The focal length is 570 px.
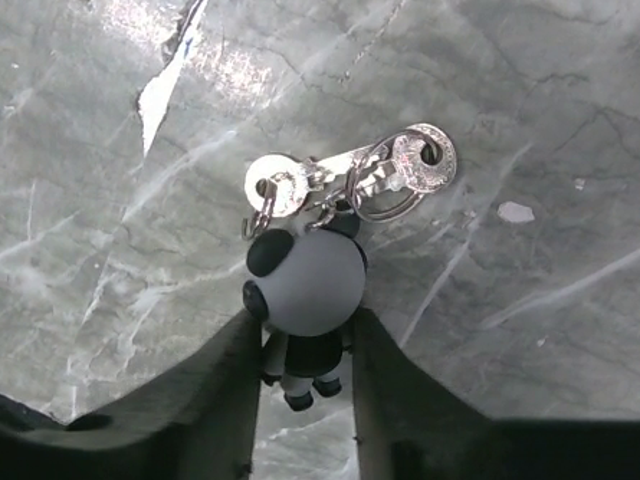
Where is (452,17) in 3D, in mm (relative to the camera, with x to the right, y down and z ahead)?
(27, -46, 116)

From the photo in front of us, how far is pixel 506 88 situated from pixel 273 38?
0.168 feet

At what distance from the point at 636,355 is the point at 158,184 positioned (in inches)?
5.13

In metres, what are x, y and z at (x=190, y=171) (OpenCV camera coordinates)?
(-0.032, -0.017, 0.139)

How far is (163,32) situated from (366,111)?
48 millimetres

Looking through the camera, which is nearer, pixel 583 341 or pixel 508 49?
pixel 508 49

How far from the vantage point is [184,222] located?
0.476 ft

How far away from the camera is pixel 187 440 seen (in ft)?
0.224

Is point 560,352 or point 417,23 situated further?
point 560,352

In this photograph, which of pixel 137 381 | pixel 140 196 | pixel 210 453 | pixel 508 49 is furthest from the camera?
pixel 137 381

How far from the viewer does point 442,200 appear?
0.134 meters

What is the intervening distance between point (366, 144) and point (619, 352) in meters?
0.086

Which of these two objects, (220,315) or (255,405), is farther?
(220,315)

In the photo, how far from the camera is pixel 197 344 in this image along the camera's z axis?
16.2cm

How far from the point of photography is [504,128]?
0.125m

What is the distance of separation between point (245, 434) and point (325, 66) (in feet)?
0.258

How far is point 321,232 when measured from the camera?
0.439ft

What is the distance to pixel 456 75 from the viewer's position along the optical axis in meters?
0.121

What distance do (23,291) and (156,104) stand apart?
7.2 cm

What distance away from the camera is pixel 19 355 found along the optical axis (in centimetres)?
17.3

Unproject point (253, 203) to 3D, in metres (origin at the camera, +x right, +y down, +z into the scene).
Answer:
(-0.016, -0.009, 0.140)

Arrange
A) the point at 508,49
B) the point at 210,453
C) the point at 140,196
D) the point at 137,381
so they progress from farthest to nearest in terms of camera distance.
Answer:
the point at 137,381
the point at 140,196
the point at 508,49
the point at 210,453

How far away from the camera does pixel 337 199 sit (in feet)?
0.446
